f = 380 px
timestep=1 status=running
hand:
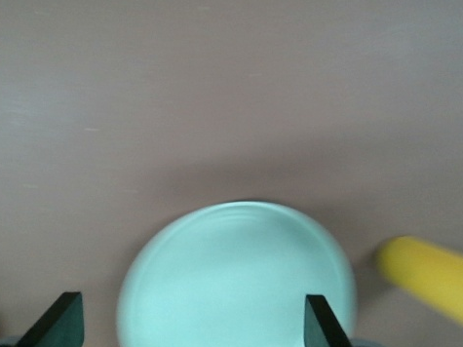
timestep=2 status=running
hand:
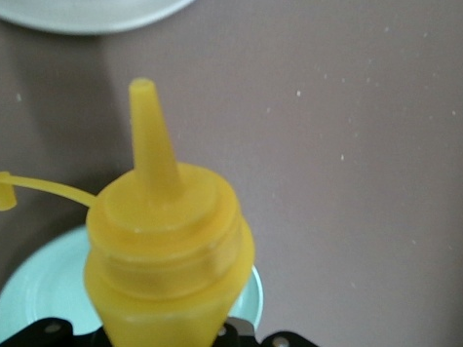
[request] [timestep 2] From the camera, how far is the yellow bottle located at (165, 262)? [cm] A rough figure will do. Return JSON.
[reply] {"result_cm": 9}
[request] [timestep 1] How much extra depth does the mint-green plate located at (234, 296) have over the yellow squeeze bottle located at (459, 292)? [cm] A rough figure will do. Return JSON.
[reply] {"result_cm": 8}
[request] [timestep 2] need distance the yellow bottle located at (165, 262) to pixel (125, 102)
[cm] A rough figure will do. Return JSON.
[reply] {"result_cm": 16}
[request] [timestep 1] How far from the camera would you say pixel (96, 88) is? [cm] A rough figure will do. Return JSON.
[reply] {"result_cm": 31}
